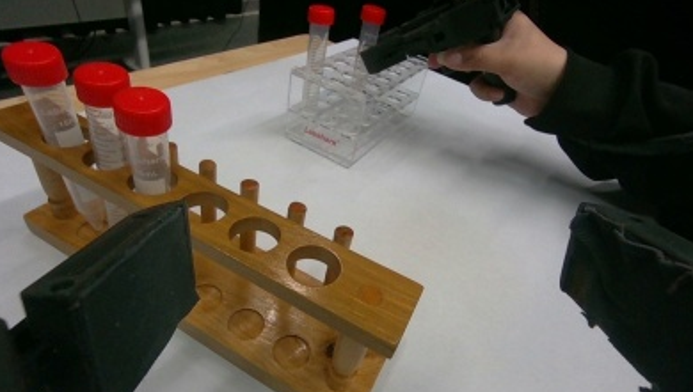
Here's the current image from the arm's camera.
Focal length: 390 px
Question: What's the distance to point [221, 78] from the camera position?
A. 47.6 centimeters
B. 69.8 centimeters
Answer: A.

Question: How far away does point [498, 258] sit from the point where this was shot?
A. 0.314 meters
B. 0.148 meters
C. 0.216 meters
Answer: A.

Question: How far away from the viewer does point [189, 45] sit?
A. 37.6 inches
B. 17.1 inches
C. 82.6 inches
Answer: C.

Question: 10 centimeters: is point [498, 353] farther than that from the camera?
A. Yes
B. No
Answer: A.

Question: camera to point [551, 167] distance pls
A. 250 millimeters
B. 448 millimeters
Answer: B.

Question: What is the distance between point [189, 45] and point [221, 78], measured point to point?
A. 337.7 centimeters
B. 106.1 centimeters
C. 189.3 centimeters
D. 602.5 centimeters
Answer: C.

